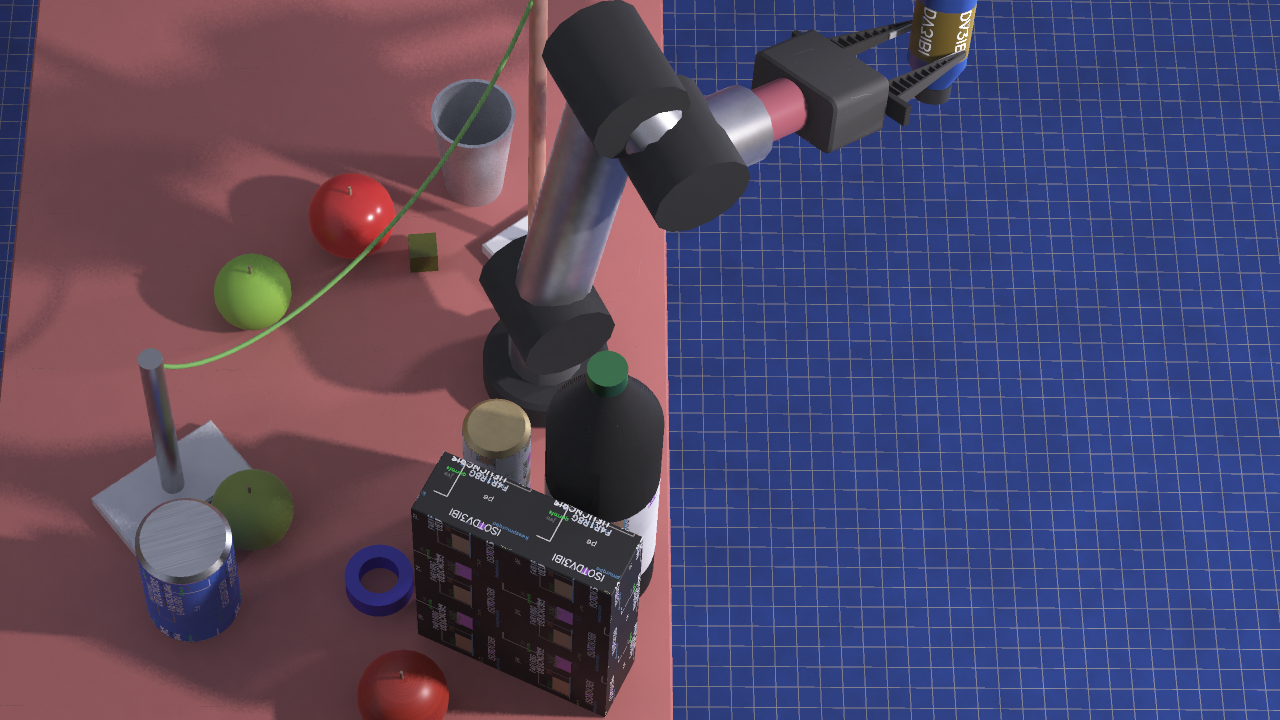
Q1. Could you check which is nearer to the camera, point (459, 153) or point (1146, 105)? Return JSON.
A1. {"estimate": "point (459, 153)"}

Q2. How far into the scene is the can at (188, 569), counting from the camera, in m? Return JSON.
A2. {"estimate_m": 2.57}

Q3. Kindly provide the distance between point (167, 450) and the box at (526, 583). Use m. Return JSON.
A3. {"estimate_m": 0.33}

